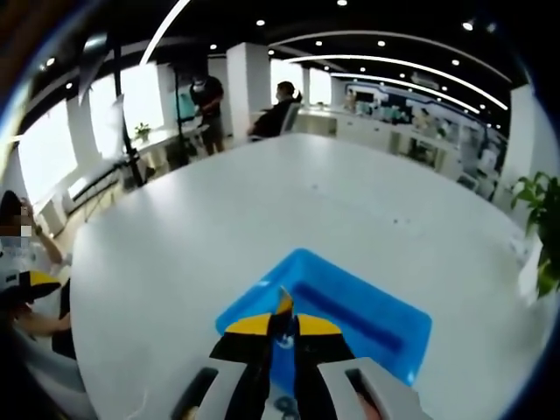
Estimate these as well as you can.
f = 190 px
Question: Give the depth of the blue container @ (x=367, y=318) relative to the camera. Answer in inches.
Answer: The blue container @ (x=367, y=318) appears at a camera distance of 6.6 in.

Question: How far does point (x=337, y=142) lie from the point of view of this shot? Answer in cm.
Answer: The range from the camera to point (x=337, y=142) is 82.3 cm.

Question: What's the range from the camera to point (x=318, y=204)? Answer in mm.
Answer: Looking through the camera, point (x=318, y=204) is about 370 mm away.

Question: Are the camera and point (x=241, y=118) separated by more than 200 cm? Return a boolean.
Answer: true

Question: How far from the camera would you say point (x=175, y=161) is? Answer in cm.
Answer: From where the picture was taken, point (x=175, y=161) is about 207.2 cm away.

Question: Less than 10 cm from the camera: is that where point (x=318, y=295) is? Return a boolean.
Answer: false

